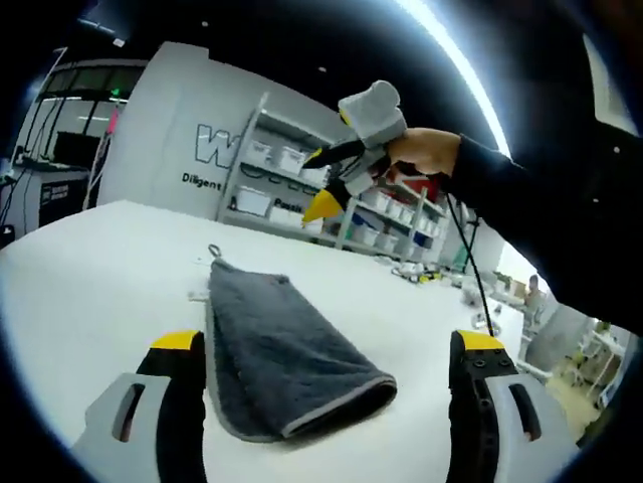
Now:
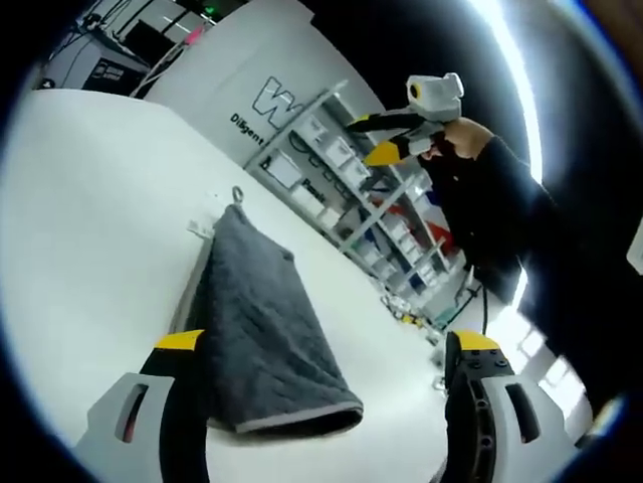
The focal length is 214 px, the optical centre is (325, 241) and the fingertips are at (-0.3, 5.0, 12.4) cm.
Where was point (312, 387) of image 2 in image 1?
[337, 380]
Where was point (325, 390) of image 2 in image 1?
[349, 378]
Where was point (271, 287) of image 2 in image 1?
[276, 313]
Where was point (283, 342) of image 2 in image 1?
[301, 353]
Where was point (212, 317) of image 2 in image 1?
[233, 357]
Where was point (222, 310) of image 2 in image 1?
[239, 350]
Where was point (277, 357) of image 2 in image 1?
[299, 367]
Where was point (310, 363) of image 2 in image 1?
[331, 360]
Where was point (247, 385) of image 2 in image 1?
[278, 398]
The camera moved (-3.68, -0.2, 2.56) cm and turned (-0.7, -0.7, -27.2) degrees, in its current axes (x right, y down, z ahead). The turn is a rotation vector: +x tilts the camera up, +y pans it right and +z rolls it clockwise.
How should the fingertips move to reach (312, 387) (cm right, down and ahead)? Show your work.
Same point in image 1: (337, 380)
Lens distortion: too large to triangulate
Depth ≈ 14.7 cm
Right of the camera ≈ -1.0 cm
Down from the camera ≈ 12.2 cm
Offset = (right, down, depth) - fingertips = (-1.0, 12.2, 14.7) - (-0.3, 5.0, 12.4) = (-0.7, 7.2, 2.3) cm
Is that point where the fingertips would close? no
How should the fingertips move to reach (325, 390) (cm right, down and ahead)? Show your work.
Same point in image 1: (349, 378)
Lens distortion: too large to triangulate
Depth ≈ 15.0 cm
Right of the camera ≈ 0.0 cm
Down from the camera ≈ 12.8 cm
Offset = (right, down, depth) - fingertips = (0.0, 12.8, 15.0) - (-0.3, 5.0, 12.4) = (0.3, 7.8, 2.6) cm
Is that point where the fingertips would close? no
